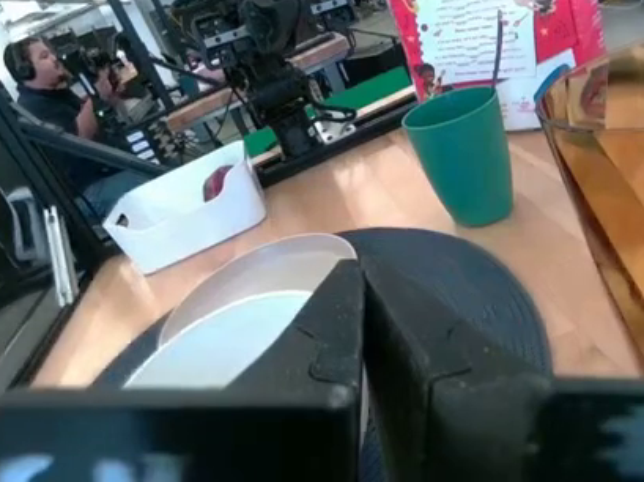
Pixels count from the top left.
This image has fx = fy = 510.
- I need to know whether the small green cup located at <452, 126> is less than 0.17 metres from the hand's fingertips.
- No.
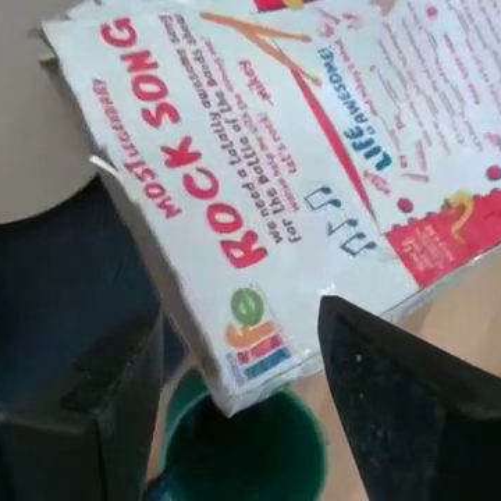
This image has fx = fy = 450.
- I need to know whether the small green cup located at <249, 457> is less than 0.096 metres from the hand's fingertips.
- No.
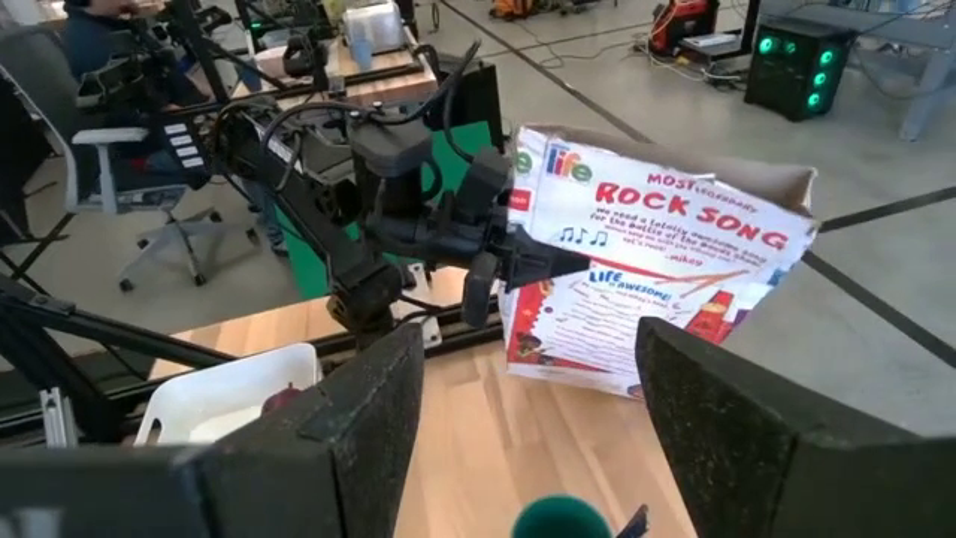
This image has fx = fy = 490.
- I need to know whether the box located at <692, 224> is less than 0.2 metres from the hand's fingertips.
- No.
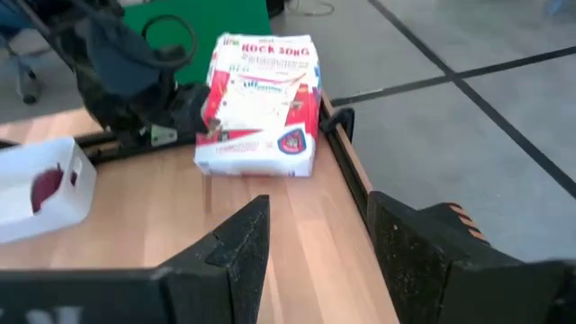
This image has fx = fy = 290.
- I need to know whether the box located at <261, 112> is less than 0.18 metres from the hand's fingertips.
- No.
